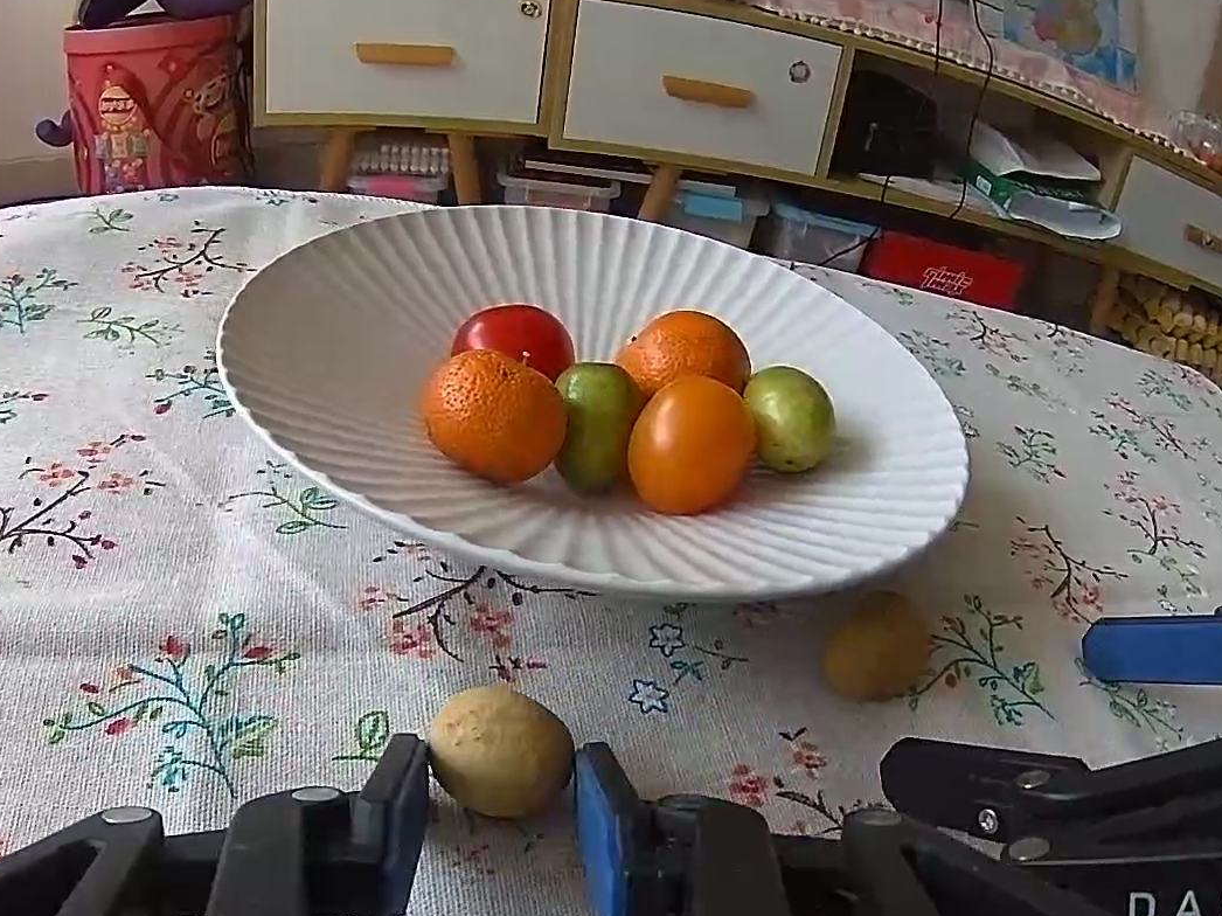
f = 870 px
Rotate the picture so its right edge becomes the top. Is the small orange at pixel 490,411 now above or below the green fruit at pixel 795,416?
below
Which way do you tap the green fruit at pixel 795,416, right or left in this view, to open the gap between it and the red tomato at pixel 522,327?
right
